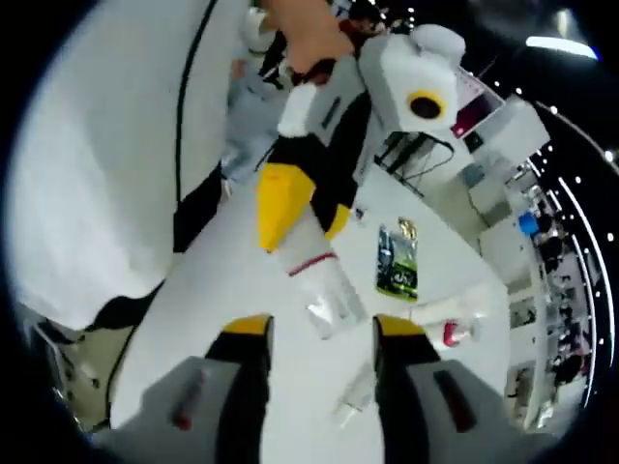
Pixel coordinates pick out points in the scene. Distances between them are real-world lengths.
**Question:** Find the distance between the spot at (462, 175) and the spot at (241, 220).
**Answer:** 4772 mm

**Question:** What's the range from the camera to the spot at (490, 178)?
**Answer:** 2759 mm

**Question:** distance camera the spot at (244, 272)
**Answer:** 280 mm

